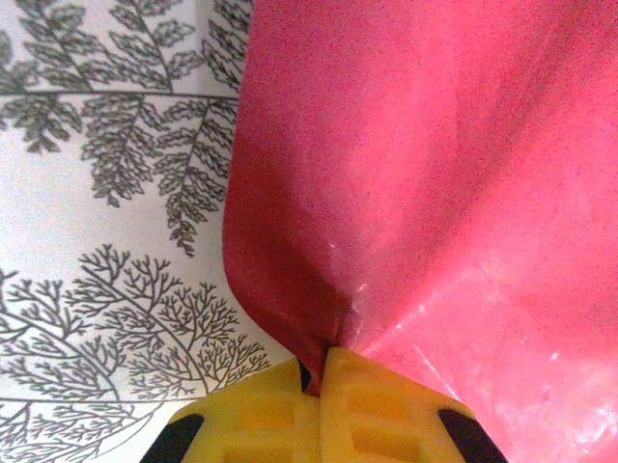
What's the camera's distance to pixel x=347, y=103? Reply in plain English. Close to 2.5 inches.
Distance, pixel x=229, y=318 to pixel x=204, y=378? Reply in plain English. Estimated: 0.6 inches.
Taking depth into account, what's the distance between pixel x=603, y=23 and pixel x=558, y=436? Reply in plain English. It's about 5.3 inches.
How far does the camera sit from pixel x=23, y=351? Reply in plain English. I'd estimate 2.5 inches.
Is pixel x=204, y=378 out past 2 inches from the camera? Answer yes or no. Yes.
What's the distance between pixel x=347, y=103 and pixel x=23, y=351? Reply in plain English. About 2.7 inches apart.
